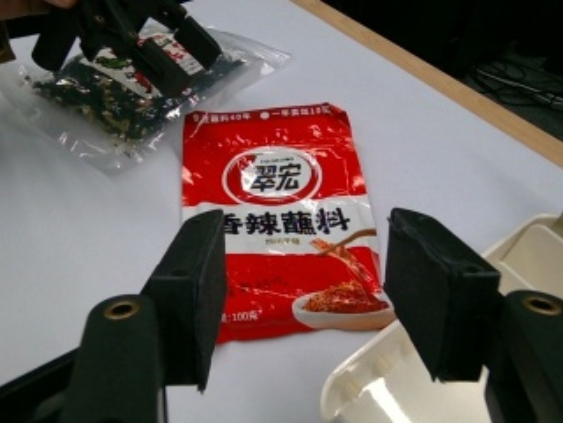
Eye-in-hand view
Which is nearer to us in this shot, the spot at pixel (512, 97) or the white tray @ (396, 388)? white tray @ (396, 388)
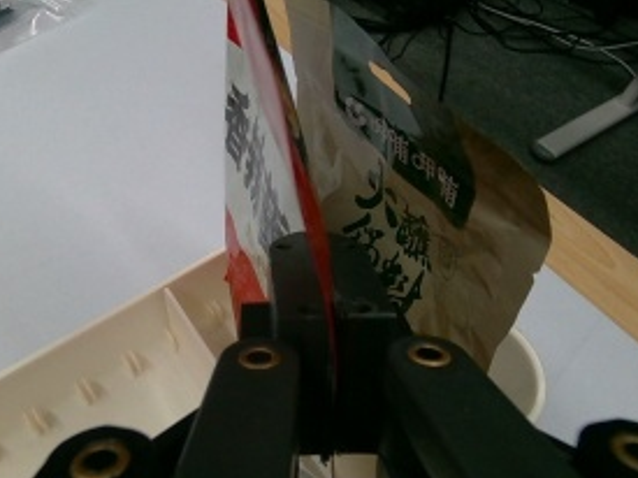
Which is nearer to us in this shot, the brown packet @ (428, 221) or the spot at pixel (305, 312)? spot at pixel (305, 312)
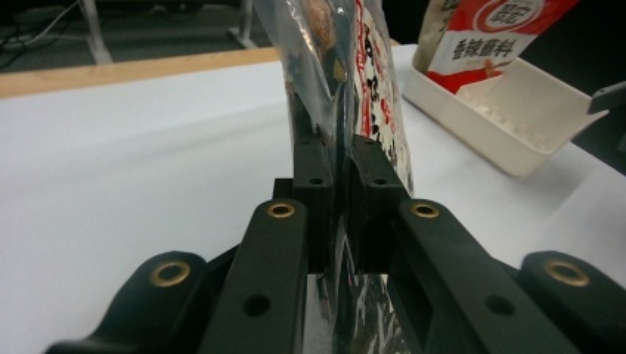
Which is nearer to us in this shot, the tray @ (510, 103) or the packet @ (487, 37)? packet
